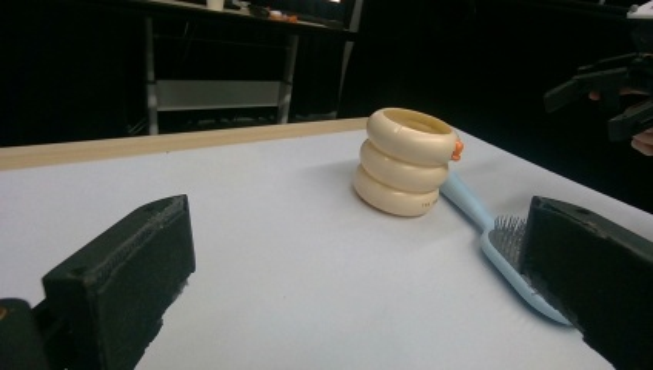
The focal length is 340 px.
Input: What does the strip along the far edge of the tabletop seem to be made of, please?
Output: It seems to be made of light-coloured wood.
Input: Does the camera see the cup at (404,162) at a greater distance than the spot at (54,247)? (Y/N)
Output: Y.
Input: Going by depth from the camera, is the spot at (197,219) the nearer one relative to the spot at (398,59)? (Y/N)
Output: Y.
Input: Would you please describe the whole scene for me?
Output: A white tabletop with a light wooden edge holds a cream-coloured, ring-stacked cup and a light blue hairbrush. Two dark gripper fingers frame the view at the left and right. The background is dark, with another desk or table behind and part of another dark gripper-like device at the upper right.
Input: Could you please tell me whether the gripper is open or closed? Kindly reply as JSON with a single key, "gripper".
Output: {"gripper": "open"}
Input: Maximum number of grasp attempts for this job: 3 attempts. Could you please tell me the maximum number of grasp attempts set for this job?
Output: The maximum is 3 grasp attempts.
